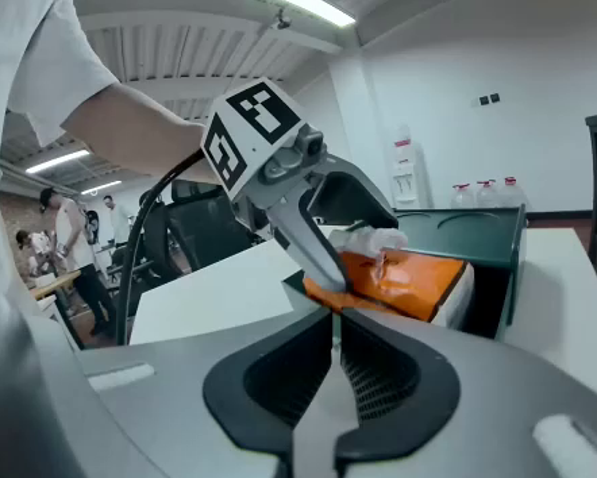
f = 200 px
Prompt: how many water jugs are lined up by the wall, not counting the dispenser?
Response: there are three jugs lined up by the wall.

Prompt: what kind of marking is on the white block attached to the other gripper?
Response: it has black and white square tag markers on it.

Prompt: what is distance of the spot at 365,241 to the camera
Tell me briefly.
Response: Looks like 18 centimetres.

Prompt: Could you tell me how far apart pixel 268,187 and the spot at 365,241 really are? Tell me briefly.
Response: 10 centimetres or so.

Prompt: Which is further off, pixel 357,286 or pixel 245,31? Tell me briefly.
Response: It's pixel 245,31.

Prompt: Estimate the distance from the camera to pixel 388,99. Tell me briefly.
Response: About 203 centimetres.

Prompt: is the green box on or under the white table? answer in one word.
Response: on

